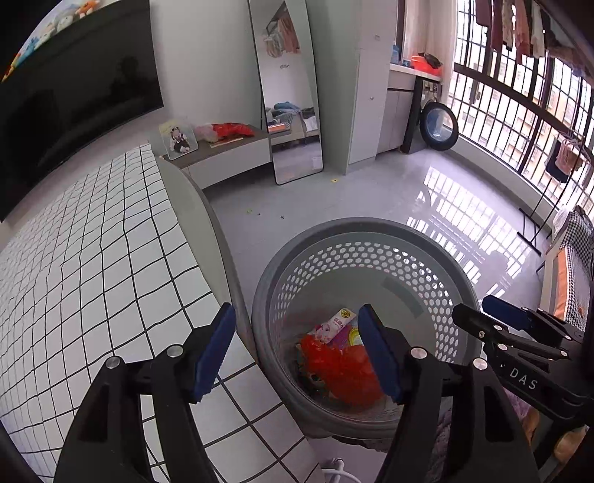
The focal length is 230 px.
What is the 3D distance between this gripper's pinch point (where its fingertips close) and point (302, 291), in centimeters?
20.6

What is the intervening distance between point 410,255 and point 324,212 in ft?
3.63

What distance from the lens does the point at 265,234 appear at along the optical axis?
49.59 inches

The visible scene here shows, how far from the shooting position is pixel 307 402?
157 mm

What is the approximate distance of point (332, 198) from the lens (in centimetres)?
147.4

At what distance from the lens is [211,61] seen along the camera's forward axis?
3.059 ft

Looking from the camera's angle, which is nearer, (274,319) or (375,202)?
(274,319)

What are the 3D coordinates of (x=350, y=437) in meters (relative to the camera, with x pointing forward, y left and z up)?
(0.137, -0.044, -0.156)

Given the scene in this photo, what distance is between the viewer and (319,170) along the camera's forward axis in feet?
5.57

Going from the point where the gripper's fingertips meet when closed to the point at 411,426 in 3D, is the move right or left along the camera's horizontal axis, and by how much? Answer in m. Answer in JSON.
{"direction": "right", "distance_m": 0.031}

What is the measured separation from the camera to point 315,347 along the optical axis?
35.2 cm

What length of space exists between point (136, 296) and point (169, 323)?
0.06m

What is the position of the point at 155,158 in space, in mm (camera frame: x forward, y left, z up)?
(404, 314, 199)

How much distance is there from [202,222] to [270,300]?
129 mm

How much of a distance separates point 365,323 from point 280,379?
110 mm

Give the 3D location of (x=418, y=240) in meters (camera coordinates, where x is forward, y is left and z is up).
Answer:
(0.280, -0.165, 0.011)

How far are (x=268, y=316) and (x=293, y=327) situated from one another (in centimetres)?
14.8

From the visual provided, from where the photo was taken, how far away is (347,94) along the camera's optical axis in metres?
1.23

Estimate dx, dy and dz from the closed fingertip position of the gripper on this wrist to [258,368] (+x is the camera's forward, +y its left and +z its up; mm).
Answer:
(27, 30, -58)

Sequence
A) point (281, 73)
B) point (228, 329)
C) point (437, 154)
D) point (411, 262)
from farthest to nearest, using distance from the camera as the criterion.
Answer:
point (437, 154)
point (281, 73)
point (411, 262)
point (228, 329)

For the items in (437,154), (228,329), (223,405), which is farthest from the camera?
(437,154)

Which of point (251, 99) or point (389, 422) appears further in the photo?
point (251, 99)

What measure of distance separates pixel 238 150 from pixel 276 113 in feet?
1.20

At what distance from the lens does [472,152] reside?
189.9 cm

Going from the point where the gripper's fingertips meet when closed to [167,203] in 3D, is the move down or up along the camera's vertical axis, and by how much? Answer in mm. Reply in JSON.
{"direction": "up", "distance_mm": 100}

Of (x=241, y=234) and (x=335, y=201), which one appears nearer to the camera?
(x=241, y=234)

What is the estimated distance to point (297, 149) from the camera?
1.51 metres
